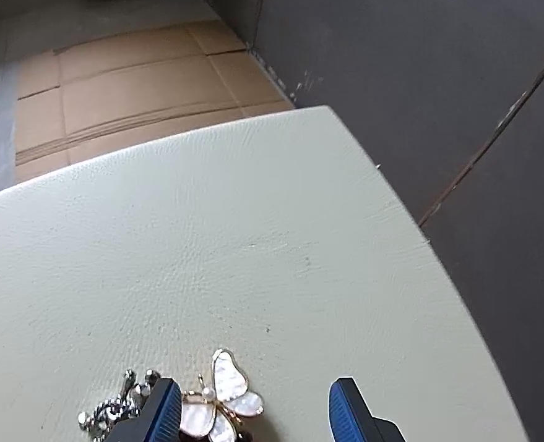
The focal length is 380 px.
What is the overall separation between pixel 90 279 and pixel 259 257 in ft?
0.259

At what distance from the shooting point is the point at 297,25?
837 millimetres

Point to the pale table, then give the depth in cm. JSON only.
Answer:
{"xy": [188, 242], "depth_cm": 17.7}

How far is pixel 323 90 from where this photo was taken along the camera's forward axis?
0.830m

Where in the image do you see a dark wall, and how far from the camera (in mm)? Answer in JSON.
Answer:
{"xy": [497, 44], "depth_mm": 425}

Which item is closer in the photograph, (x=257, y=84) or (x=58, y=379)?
(x=58, y=379)

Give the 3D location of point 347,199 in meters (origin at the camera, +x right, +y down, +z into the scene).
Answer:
(0.041, -0.013, 0.208)

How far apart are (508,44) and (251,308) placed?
0.503m

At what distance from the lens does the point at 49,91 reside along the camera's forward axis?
866mm

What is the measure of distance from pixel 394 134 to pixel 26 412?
27.04 inches

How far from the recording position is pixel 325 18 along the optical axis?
0.737 m

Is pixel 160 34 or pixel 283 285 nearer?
pixel 283 285

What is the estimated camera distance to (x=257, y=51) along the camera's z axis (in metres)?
1.046

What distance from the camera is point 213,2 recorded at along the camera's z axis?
3.986 feet

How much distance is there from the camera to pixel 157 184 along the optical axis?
0.630 feet

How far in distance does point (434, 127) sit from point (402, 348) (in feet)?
1.678

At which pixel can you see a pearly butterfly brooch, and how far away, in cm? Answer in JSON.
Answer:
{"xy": [225, 406], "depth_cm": 13.4}

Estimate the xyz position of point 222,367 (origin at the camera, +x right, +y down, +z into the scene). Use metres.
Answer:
(-0.020, 0.059, 0.145)

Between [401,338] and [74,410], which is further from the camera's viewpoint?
[401,338]

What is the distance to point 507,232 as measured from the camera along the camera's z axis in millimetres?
492
